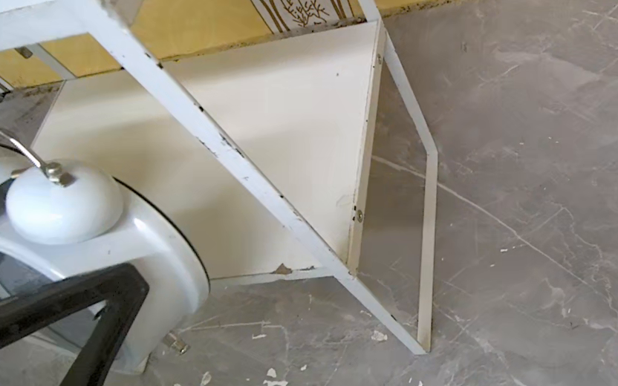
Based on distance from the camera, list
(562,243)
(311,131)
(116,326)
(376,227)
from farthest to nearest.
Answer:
(376,227) > (562,243) > (311,131) > (116,326)

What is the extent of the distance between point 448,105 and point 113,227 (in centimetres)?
40.0

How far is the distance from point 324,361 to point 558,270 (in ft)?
0.724

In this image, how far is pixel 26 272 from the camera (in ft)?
0.833

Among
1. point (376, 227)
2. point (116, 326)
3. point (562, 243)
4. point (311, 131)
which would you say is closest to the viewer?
point (116, 326)

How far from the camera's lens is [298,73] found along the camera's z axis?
1.364ft

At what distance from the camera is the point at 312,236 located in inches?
10.66

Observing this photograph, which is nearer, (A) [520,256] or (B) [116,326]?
(B) [116,326]

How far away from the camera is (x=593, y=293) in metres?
0.369

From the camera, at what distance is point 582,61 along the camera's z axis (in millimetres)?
496

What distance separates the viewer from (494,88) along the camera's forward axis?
533 millimetres

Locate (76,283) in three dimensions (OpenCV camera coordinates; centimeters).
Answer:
(-8.0, 3.2, 21.7)

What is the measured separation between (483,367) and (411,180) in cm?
20.0

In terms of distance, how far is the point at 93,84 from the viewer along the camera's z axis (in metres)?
0.522

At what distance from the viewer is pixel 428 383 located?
1.314ft

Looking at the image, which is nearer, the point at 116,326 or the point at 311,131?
the point at 116,326

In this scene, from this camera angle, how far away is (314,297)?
0.497m

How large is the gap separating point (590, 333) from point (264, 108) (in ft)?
1.000

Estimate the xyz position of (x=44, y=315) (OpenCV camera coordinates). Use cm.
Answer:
(-8.7, 4.2, 21.2)

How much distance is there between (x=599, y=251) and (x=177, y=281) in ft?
1.095

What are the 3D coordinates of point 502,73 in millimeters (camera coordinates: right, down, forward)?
(216, -128, 538)

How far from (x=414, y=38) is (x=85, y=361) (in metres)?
0.522
